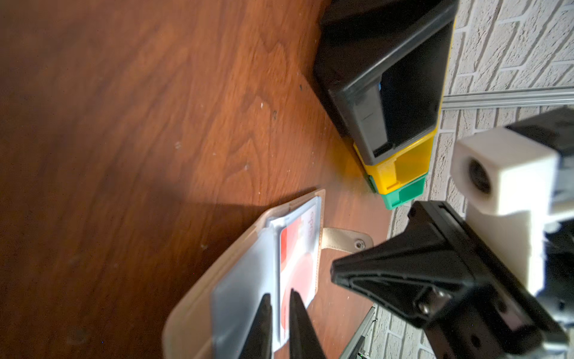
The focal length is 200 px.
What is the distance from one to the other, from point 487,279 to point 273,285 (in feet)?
0.420

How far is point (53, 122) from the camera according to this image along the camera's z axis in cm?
5.1

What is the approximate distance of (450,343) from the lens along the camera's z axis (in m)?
0.133

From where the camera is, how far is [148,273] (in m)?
0.074

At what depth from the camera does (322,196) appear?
0.621ft

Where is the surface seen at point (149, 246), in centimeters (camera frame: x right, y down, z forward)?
(-4.8, 2.1, 7.4)

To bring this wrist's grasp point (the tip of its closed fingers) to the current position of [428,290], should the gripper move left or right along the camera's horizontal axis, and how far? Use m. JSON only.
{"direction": "right", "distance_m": 0.104}

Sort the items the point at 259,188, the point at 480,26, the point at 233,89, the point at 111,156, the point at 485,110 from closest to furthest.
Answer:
the point at 111,156, the point at 233,89, the point at 259,188, the point at 480,26, the point at 485,110

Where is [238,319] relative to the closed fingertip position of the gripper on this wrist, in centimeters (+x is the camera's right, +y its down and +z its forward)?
(-2.1, 1.1, 0.5)

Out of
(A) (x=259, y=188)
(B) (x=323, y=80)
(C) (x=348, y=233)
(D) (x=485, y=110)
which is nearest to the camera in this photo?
(A) (x=259, y=188)

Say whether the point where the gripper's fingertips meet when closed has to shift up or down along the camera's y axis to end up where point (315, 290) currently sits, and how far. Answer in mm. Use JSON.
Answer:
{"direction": "down", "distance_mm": 47}

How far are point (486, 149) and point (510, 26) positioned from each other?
658mm

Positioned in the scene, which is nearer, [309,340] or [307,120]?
[309,340]

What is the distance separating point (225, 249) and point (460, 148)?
0.134 metres

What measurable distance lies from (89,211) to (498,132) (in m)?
0.186

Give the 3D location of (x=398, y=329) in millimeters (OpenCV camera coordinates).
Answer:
(403, 459, 690)

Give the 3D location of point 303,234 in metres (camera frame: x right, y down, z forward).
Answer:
(0.017, 0.035, 0.156)

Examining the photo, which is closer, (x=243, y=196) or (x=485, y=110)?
(x=243, y=196)

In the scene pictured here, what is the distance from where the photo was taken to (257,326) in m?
0.072

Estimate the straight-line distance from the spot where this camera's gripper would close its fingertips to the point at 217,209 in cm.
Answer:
5.0

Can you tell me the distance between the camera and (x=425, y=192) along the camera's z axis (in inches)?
29.11

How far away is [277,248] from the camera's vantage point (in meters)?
0.127

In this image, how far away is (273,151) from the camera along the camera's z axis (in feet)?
0.413

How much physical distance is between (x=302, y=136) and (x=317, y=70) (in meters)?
0.046

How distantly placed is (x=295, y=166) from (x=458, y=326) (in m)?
0.148

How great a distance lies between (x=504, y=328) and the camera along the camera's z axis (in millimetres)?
114

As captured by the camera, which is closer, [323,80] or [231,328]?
[231,328]
